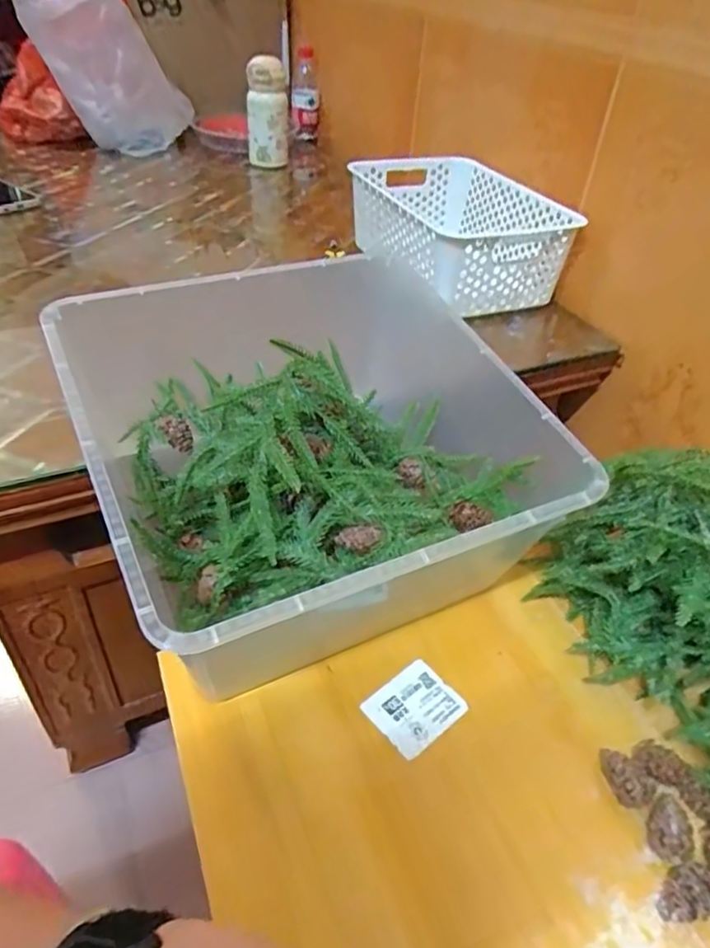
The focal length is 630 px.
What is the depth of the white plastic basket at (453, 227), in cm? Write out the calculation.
Edge pixels: (347, 169), (560, 278)
Physical span ≈ 33.4 cm
Apparent span = sqrt((560 - 347)^2 + (278 - 169)^2) = 239 px
Depth = focal length * physical span / apparent span = 630 * 33.4 / 239 = 88.0 cm
